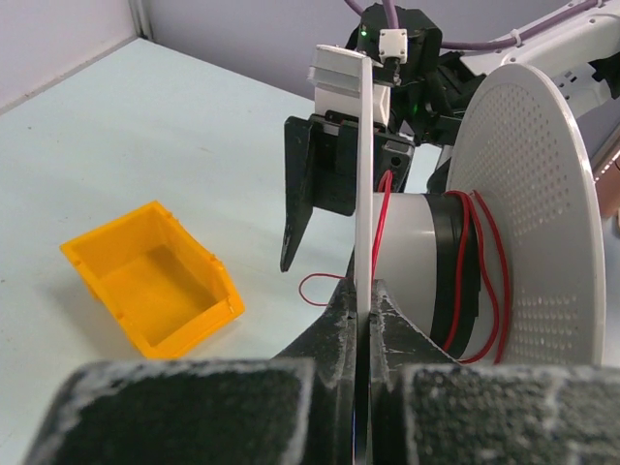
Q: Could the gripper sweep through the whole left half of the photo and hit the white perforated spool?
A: No.
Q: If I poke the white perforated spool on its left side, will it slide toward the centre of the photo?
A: No.
